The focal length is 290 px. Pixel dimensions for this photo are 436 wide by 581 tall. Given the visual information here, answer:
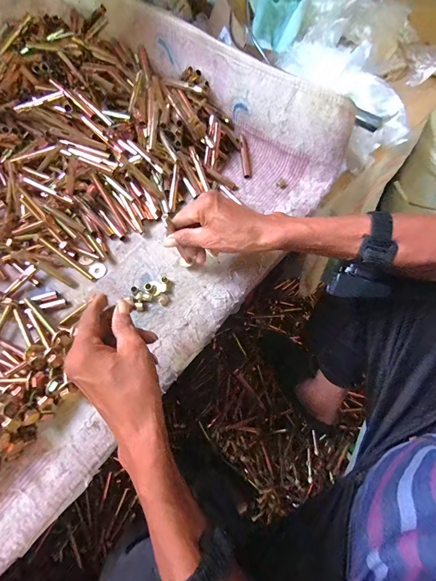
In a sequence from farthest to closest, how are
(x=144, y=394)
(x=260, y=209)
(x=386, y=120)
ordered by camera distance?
(x=386, y=120), (x=260, y=209), (x=144, y=394)

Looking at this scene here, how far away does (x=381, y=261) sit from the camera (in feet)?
1.044

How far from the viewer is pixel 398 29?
25.64 inches

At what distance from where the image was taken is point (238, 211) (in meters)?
0.349

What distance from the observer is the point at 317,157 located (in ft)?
1.546

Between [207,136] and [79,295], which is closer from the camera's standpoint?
[79,295]

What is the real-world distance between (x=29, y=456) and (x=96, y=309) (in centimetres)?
22.4

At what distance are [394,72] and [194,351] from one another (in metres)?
0.823

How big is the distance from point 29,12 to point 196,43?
12.02 inches

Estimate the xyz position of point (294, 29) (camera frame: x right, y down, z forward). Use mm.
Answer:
(159, -546, 597)

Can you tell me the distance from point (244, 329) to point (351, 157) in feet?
1.595

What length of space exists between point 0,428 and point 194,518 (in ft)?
0.758

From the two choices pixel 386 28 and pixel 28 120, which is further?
pixel 386 28

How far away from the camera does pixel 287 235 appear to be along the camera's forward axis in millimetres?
331

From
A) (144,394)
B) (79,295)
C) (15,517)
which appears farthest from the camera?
(79,295)

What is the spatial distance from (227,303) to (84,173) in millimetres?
312

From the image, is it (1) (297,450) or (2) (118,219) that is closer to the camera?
(2) (118,219)

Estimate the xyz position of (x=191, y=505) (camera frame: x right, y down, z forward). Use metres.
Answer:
(-0.024, 0.190, 0.252)

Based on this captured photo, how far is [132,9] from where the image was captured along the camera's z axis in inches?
20.34

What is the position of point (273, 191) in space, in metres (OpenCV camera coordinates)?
(0.098, -0.173, 0.502)

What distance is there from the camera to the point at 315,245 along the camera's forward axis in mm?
335

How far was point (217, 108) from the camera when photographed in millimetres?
524

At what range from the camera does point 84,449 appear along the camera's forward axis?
13.74 inches
